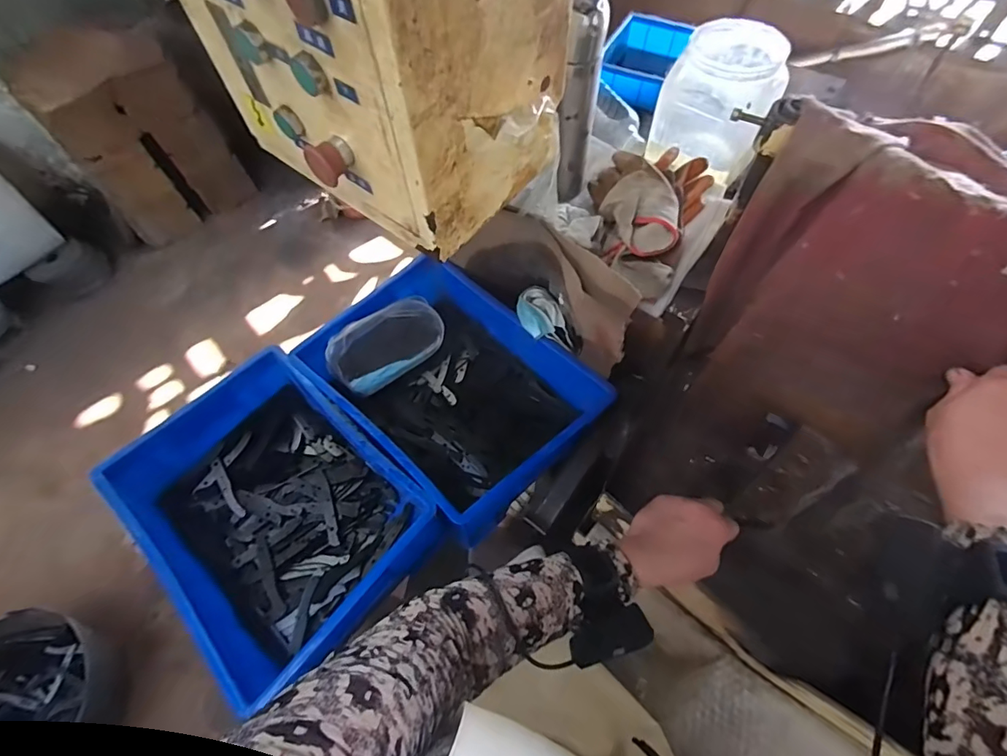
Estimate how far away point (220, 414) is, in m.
0.620
